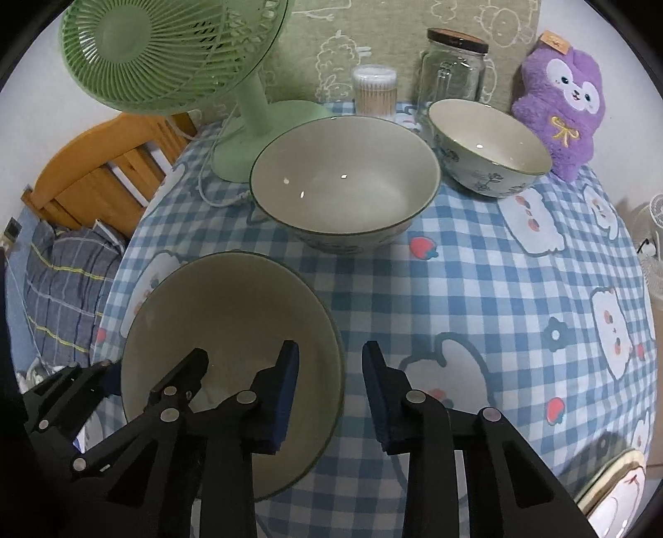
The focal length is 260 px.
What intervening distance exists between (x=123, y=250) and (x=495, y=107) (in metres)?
1.00

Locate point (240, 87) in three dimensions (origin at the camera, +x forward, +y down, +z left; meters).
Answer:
(0.203, -0.213, 0.096)

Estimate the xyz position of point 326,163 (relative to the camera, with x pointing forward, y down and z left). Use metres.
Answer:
(0.192, -0.099, 0.003)

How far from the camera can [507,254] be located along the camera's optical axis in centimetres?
18.6

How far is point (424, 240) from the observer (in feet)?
0.66

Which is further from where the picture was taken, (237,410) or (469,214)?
(469,214)

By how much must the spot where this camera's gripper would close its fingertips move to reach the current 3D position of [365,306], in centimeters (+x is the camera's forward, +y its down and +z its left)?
(5.4, -2.1, -2.5)

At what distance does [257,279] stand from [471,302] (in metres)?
0.15

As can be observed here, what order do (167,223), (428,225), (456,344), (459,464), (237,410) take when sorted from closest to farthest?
(237,410), (459,464), (456,344), (428,225), (167,223)

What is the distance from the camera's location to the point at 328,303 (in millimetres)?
188

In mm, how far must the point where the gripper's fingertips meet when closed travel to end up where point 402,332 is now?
66

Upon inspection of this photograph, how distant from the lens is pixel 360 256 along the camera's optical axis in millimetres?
201

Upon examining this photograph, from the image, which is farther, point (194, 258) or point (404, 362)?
point (194, 258)

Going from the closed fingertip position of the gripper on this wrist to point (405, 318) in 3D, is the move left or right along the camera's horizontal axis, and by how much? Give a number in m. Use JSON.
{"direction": "right", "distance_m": 0.053}

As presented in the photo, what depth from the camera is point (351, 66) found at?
0.855 feet

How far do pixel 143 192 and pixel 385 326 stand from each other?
64.0cm

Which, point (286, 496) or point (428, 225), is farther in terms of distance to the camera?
point (428, 225)

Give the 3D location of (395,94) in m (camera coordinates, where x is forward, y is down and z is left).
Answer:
(0.247, -0.239, -0.083)

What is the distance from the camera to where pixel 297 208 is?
0.599ft

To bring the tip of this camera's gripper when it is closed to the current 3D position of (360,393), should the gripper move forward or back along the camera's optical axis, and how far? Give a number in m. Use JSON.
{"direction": "forward", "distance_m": 0.028}

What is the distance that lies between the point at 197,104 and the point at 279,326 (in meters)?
0.20

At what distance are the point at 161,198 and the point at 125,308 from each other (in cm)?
15.5

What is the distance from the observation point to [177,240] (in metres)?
0.23

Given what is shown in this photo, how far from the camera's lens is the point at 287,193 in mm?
178

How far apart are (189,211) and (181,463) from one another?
0.876 feet

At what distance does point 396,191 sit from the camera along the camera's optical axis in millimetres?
183

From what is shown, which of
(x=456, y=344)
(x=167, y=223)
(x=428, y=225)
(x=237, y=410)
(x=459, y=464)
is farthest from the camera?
(x=167, y=223)
